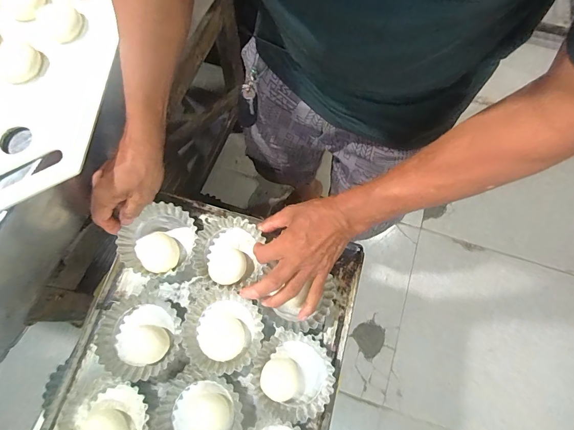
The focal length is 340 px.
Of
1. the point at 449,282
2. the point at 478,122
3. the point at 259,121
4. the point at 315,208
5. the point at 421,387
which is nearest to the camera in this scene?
the point at 478,122

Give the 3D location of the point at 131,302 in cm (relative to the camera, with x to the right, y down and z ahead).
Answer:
(-20.3, 11.4, 43.9)

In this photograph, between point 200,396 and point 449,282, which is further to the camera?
point 449,282

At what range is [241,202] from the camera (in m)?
1.205

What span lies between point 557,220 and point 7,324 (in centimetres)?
152.5

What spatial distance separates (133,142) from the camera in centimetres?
38.8

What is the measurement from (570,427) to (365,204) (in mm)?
1129

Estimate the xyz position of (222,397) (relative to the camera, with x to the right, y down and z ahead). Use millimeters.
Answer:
(-82, 232, 428)

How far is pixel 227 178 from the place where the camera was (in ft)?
3.993

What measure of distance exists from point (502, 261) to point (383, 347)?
1.660 ft

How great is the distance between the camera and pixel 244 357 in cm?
44.1

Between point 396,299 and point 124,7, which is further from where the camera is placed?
point 396,299

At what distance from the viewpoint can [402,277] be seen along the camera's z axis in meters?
1.143

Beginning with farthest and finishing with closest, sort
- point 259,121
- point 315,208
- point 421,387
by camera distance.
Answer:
point 421,387 > point 259,121 > point 315,208

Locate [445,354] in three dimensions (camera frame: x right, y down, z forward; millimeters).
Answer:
(500, 441, 1059)

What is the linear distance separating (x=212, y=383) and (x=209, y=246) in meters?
0.179

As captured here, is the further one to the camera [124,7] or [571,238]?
[571,238]

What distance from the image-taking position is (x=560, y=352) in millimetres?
1048

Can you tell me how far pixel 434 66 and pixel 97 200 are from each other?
0.407 meters

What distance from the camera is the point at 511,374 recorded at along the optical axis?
1029 millimetres

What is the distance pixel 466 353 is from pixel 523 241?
0.449 meters

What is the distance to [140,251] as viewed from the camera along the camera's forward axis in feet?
1.548

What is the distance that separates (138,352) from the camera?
17.07 inches
